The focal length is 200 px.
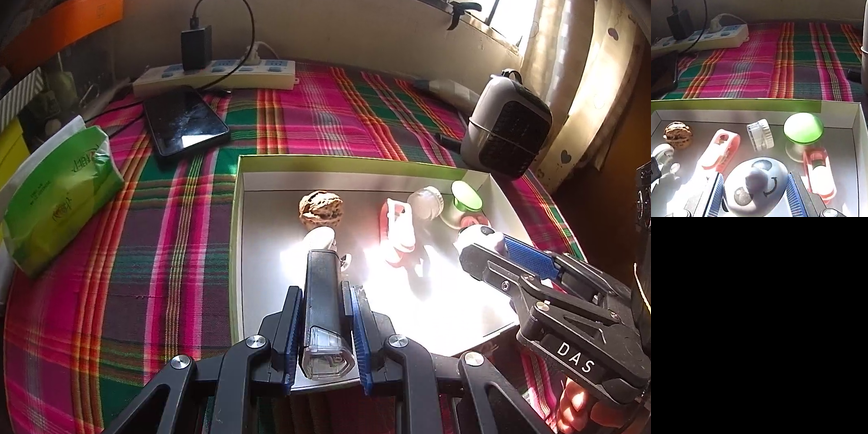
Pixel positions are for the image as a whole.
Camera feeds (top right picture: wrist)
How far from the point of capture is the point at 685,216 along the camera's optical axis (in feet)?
0.23

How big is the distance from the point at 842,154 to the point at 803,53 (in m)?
0.21

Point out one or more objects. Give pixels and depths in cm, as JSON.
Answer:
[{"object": "open box", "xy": [865, 137], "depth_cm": 13.9}]

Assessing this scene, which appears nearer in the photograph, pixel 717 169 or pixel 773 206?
pixel 773 206

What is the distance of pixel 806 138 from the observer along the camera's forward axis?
5.86 inches

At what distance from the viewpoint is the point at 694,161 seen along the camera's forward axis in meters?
0.18

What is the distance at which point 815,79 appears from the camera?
0.26 metres

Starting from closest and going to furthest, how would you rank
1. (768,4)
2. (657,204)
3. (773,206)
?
(773,206)
(657,204)
(768,4)

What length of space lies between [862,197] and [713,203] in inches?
4.34

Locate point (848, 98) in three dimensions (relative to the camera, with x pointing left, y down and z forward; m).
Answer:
(-0.109, -0.014, 0.223)

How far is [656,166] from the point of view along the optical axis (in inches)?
6.15

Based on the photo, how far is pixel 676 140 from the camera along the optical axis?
18.4 centimetres

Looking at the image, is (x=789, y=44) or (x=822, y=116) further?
(x=789, y=44)

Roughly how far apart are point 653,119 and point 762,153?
0.15m

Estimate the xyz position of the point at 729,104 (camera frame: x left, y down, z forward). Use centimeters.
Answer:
(3.1, -0.4, 19.9)

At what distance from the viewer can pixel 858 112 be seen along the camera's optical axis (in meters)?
0.16

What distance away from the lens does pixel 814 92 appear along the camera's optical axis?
0.24 m

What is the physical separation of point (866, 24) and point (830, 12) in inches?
12.21
